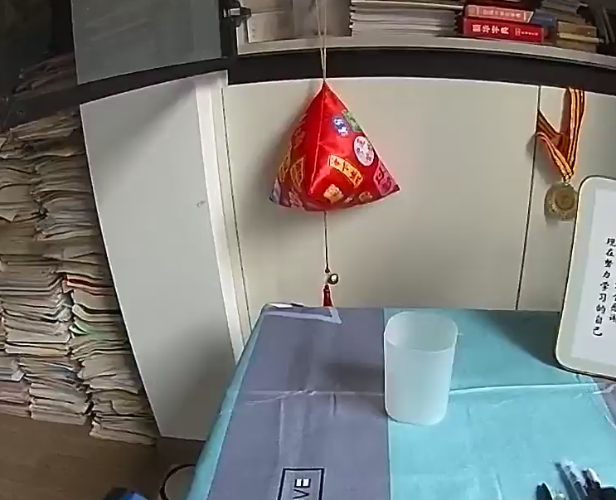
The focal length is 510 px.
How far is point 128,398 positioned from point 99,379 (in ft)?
0.304

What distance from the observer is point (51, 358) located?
1210 mm

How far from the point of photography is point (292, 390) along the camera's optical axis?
55.8 cm

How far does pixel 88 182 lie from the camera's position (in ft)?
3.203

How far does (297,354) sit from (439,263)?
387 millimetres

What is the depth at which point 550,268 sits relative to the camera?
0.863 metres

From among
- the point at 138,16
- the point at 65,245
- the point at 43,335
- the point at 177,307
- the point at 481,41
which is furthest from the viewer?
the point at 43,335

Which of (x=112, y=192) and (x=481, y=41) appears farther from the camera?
(x=112, y=192)

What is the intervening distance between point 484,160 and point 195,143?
1.572 feet

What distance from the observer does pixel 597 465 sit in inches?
15.98

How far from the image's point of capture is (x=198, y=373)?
102.4cm

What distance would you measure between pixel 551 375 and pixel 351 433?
0.256 m

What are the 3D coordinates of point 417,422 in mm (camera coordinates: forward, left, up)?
(491, -111, -175)

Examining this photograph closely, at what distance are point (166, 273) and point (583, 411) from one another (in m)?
0.743

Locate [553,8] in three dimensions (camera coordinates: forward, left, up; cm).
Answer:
(84.2, -45.4, 50.1)

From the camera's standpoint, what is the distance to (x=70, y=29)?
464 millimetres

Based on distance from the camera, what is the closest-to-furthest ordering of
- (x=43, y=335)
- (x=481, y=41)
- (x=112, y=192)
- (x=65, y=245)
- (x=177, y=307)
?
(x=481, y=41) < (x=112, y=192) < (x=177, y=307) < (x=65, y=245) < (x=43, y=335)

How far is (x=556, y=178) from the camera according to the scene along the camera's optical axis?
798 mm

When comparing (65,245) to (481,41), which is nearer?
(481,41)

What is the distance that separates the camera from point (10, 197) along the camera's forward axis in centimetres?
104.6

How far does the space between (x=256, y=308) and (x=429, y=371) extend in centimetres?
58.9

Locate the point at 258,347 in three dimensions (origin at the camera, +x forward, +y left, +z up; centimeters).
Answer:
(64.5, 6.5, -12.4)

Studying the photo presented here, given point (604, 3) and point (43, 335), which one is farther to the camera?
point (43, 335)
